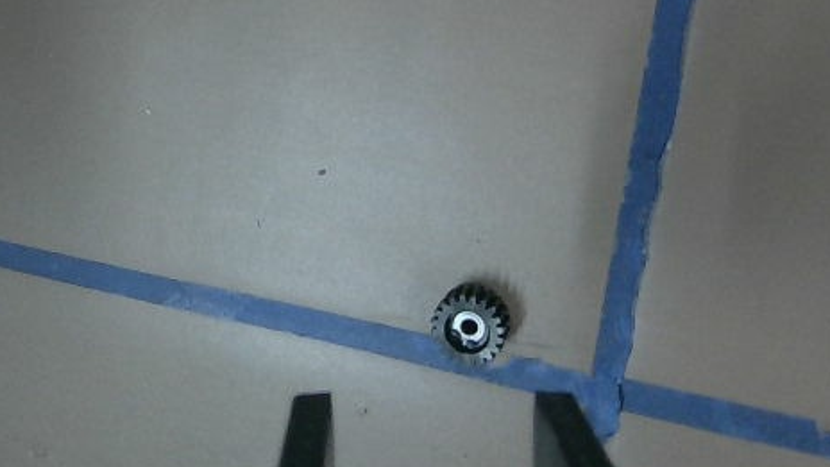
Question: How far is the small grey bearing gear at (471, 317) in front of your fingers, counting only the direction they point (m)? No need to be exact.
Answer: 0.08 m

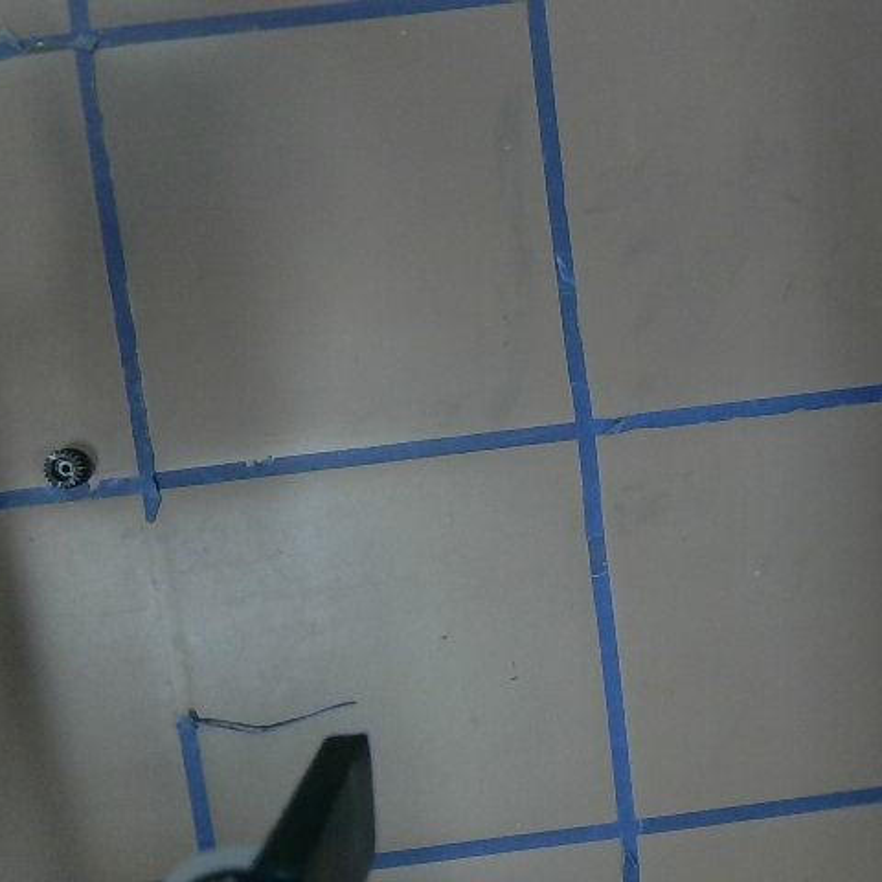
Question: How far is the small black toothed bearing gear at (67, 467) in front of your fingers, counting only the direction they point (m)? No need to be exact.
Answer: 0.31 m

